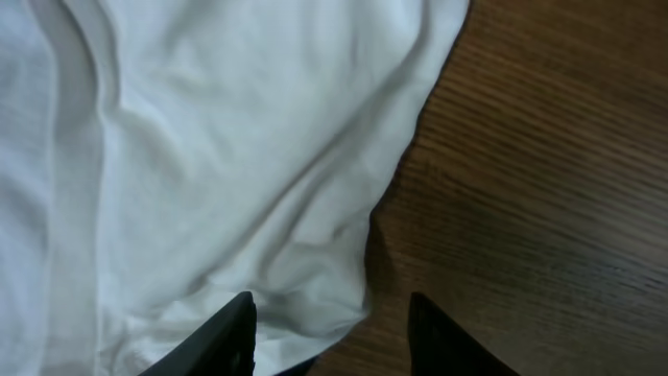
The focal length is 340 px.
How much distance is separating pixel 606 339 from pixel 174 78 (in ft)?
0.608

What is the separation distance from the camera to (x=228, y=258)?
0.132 meters

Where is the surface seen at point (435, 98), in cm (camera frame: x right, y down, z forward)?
(3.4, -3.0, 11.4)

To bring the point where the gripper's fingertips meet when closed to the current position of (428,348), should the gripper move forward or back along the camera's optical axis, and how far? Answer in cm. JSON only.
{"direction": "back", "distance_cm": 1.9}

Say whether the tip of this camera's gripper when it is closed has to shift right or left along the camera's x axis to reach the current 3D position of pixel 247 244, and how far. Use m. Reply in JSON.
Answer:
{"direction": "left", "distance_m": 0.032}

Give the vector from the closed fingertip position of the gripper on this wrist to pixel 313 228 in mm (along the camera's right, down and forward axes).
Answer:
(-7, -19, 31)

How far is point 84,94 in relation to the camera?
0.125 meters

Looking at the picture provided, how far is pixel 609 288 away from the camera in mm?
121

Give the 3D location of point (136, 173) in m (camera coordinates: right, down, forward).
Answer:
(-0.077, -0.006, 0.131)

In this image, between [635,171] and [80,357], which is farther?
[80,357]

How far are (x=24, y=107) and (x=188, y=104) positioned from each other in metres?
0.064

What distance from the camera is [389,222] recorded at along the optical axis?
4.79 inches

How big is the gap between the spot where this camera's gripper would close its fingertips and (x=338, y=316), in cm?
4.0

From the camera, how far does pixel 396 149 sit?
11.8 cm

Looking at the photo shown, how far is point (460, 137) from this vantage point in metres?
0.115

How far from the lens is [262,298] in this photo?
0.433ft

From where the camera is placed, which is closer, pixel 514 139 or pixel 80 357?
pixel 514 139

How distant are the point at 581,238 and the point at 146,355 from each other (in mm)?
176

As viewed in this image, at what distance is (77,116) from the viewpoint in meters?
0.127

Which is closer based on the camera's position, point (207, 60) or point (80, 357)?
point (207, 60)

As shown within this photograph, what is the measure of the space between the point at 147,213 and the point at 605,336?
0.181 metres

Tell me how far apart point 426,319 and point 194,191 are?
0.096 meters

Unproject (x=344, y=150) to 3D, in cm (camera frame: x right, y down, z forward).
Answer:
(0.4, -1.3, 12.1)

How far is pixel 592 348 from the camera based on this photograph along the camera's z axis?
125 mm
